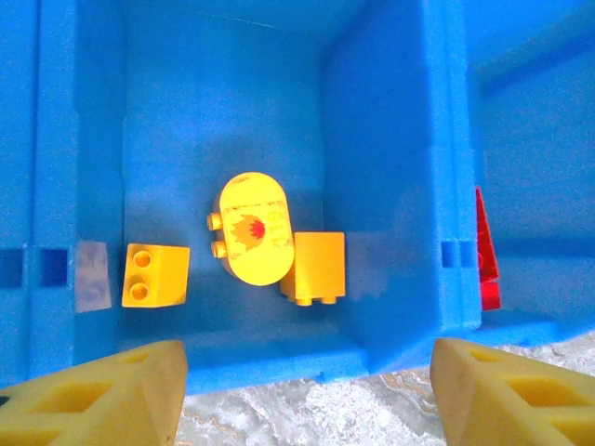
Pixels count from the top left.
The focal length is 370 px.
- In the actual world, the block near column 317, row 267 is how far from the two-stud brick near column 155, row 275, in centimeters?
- Roughly 8.9 cm.
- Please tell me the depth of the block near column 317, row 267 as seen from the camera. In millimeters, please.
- Maybe 214 mm.
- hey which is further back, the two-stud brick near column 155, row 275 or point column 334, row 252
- It's point column 334, row 252.
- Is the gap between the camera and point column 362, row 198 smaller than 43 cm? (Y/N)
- Y
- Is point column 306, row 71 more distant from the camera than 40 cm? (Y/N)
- N
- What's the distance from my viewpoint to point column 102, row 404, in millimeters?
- I'd estimate 62 mm.
